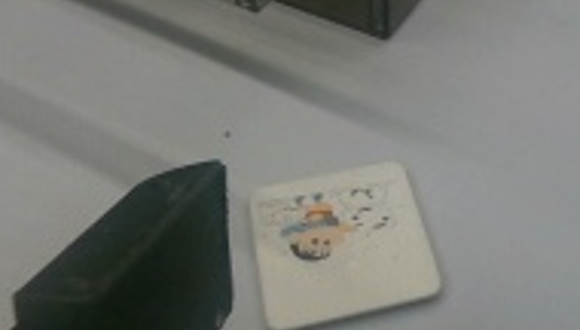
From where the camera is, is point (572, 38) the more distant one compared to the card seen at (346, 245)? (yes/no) yes
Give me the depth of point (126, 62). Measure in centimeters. 30.6 cm
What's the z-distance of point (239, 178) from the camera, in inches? 10.2 in
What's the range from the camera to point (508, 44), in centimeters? 28.5 cm
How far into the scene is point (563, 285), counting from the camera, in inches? 8.3 in
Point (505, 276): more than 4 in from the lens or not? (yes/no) yes
